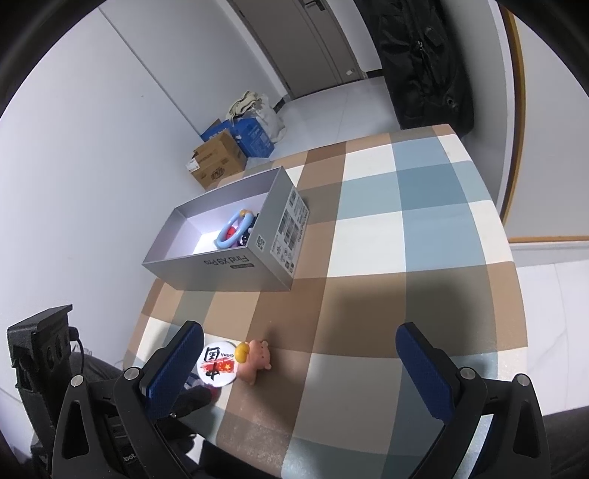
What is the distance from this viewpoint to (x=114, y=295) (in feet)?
2.501

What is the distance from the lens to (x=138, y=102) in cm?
86.0

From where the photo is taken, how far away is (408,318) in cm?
13.0

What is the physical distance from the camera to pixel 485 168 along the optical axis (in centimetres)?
32.8

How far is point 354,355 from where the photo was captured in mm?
132

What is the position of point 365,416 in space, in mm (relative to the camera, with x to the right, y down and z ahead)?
(42, 104, 102)

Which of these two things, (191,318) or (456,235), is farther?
(191,318)

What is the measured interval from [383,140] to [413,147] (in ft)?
0.162

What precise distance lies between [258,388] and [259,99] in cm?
163.2

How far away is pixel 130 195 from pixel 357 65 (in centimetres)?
225.3

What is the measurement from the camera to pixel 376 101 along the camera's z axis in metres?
1.377

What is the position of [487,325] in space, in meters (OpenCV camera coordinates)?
(0.120, 0.051, 0.097)

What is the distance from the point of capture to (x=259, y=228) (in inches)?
6.54

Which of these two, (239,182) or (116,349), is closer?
(239,182)

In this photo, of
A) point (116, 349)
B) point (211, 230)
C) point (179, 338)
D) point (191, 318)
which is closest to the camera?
point (179, 338)

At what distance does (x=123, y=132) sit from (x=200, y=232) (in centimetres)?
100.9

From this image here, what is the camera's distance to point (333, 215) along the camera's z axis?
22.6 cm

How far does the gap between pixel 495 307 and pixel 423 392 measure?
88 millimetres

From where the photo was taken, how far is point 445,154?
0.202 meters

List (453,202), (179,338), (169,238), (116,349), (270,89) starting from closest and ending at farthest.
(179,338) < (453,202) < (169,238) < (116,349) < (270,89)

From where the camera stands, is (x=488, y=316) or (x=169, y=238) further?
(x=169, y=238)

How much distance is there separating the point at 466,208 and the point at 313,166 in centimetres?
20.6

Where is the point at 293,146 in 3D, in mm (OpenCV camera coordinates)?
(-12, -590, 1385)
